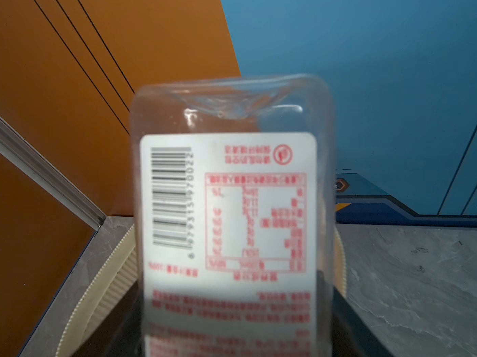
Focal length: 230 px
In this picture, how far from the camera is the barcoded label near (171, 161), in mm?
Answer:
65mm
How long is the barcoded label near (171, 161) at its longest point, in mm?
Answer:
27mm
